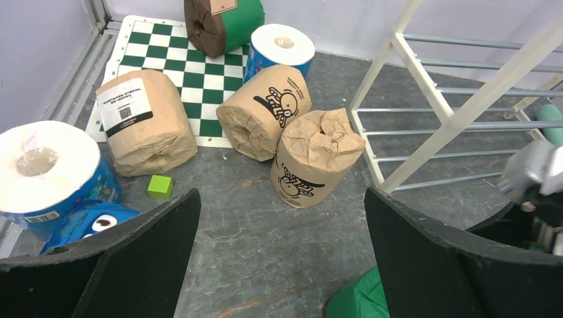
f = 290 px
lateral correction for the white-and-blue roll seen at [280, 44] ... Left 6 mm.
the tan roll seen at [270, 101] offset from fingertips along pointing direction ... 241 mm.
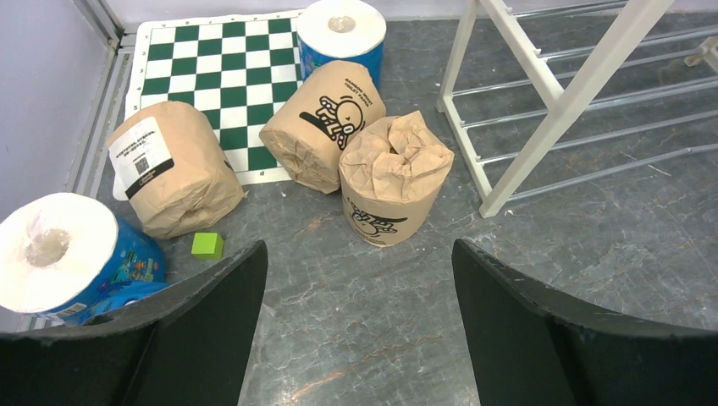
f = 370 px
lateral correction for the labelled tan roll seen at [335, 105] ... Left 28 mm.
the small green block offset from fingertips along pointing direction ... 142 mm.
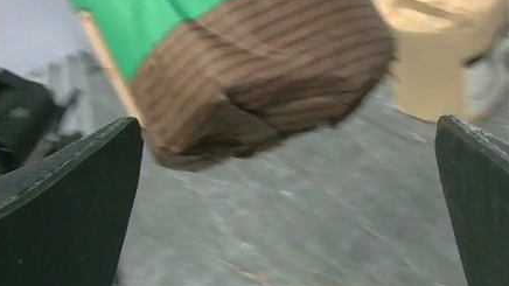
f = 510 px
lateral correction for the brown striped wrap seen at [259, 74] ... Left 10 mm.
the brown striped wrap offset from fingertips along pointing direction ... 23 mm.
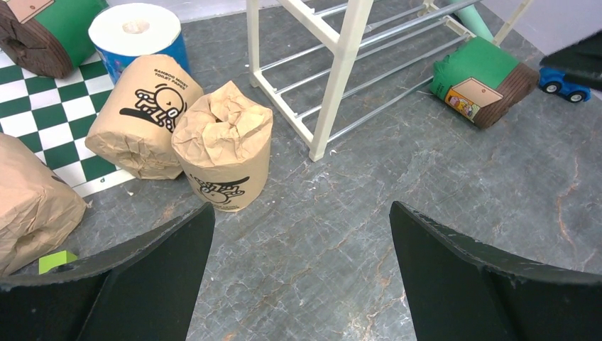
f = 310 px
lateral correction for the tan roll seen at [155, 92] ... Left 169 mm.
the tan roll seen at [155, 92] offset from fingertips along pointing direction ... 213 mm.
